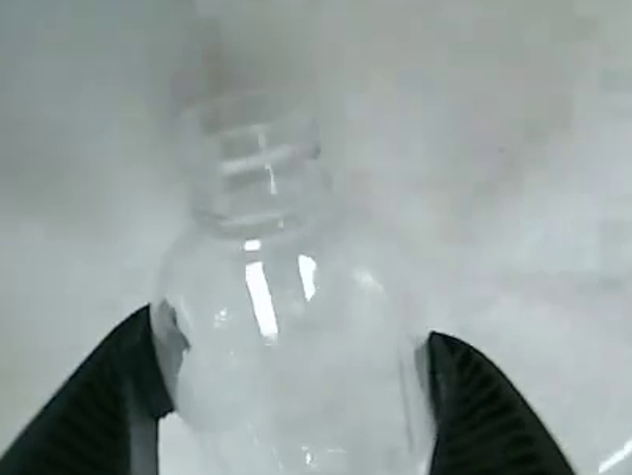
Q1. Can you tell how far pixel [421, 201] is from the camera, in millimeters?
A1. 148 millimeters.

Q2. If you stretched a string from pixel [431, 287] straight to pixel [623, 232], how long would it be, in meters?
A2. About 0.043 meters apart.

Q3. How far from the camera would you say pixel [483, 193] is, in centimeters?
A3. I'd estimate 14.8 centimeters.

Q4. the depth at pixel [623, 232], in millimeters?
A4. 156 millimeters, roughly.

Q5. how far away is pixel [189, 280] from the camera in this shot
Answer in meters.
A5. Estimated at 0.152 meters.

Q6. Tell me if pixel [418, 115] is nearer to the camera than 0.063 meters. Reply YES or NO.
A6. NO

